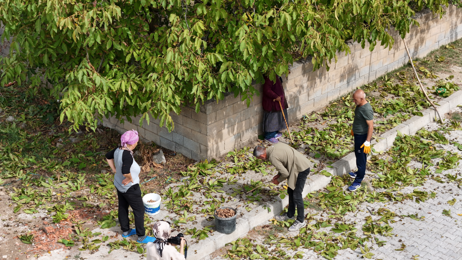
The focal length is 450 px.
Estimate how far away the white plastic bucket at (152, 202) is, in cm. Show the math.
Edge pixels: (151, 193), (151, 215)
Physical size: about 35.4 cm
Size in pixels = 215 - 193 = 22 px
Distance = focal length * physical size / size in pixels = 450 * 35.4 / 22 = 724.1 cm
